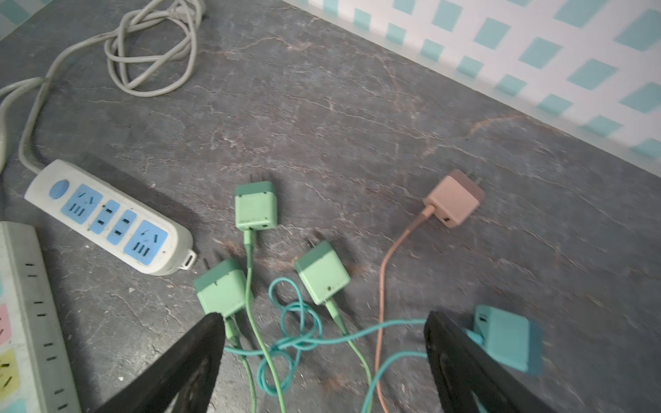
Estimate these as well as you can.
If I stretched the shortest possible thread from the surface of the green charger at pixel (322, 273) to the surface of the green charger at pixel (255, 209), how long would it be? 4.1 centimetres
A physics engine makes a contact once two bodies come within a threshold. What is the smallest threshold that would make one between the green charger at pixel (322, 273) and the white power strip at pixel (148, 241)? 11.3 centimetres
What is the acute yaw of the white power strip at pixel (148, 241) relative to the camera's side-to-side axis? 25°
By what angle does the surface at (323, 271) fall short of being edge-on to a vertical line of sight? 88°
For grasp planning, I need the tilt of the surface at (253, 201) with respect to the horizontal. 1°
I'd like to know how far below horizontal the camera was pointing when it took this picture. 74°
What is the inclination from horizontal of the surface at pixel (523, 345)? 2°
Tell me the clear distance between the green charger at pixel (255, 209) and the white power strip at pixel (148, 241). 5.4 centimetres
